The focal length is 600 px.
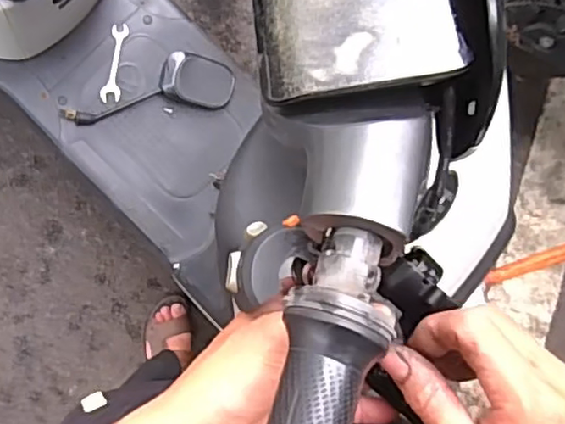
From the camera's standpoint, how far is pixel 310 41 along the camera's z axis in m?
0.375

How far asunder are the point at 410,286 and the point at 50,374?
1.041 m

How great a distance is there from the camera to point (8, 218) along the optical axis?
3.999 ft

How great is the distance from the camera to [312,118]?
0.404m

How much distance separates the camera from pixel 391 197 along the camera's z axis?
302 millimetres

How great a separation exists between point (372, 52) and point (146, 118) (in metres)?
0.695

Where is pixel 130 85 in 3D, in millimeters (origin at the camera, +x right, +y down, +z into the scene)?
(-260, -217, 988)

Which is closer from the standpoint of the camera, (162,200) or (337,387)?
(337,387)

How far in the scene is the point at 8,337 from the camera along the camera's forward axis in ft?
3.927

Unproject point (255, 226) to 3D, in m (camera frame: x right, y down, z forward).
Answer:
(-0.017, 0.008, 0.354)

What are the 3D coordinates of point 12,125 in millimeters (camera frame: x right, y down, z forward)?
(-589, -188, 1224)

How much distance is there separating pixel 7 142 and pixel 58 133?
34.3 cm

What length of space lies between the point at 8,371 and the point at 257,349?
105.9 centimetres

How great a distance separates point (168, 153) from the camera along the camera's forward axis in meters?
1.007

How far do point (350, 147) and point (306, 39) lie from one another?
3.76 inches

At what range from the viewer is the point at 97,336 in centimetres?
125.3

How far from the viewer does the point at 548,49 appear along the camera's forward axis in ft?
4.202

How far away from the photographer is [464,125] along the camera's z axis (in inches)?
16.42

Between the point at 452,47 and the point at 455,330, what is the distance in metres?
0.163
